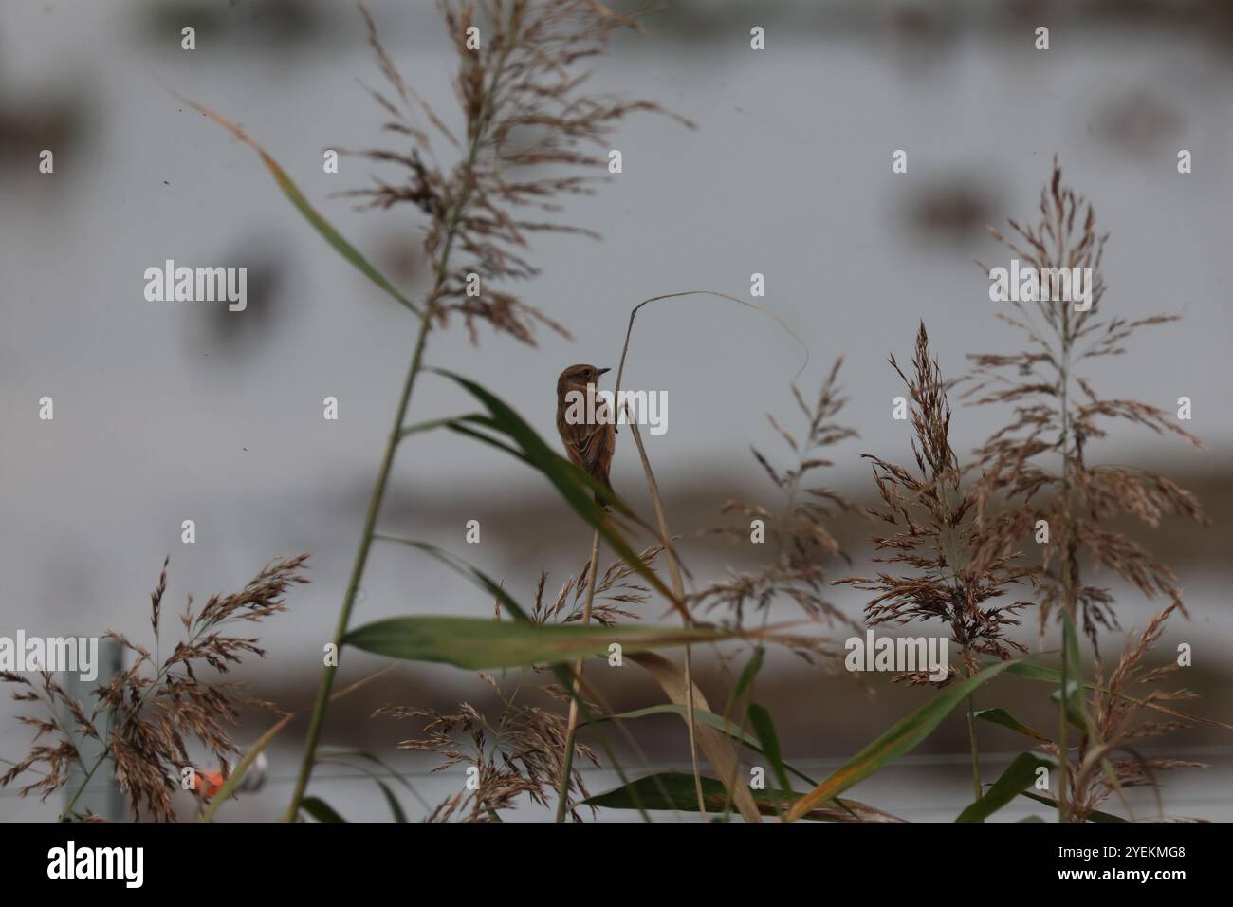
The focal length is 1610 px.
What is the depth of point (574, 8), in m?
1.134
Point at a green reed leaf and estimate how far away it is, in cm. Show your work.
Position in the image: (1009, 785)
Edge pixels: (956, 821), (1048, 754)
Size in pixels = √((1048 - 956)² + (821 - 754)²) = 114 px
True size ≈ 8.6 cm
Depth = focal length × true size / size in pixels = 1610 × 8.6 / 114 = 121.5 cm
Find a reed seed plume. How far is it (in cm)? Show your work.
Position in the image: (1068, 431)
Edge pixels: (1053, 168), (1094, 642)
Size in pixels = √((1094 - 1053)² + (642 - 168)²) = 476 px
True size ≈ 35.0 cm
Depth = focal length × true size / size in pixels = 1610 × 35.0 / 476 = 118.4 cm
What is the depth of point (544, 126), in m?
1.145
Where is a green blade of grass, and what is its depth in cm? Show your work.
Position in the image: (509, 640)
Edge pixels: (343, 640), (731, 637)
Size in pixels = √((731 - 343)² + (640 - 637)²) = 388 px
True size ≈ 25.6 cm
Depth = focal length × true size / size in pixels = 1610 × 25.6 / 388 = 106.2 cm
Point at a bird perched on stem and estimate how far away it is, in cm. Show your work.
Position in the image: (586, 423)
Edge pixels: (572, 365), (605, 509)
Size in pixels = √((605 - 572)² + (509 - 365)²) = 148 px
True size ≈ 13.2 cm
Depth = focal length × true size / size in pixels = 1610 × 13.2 / 148 = 143.6 cm
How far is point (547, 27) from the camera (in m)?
1.140
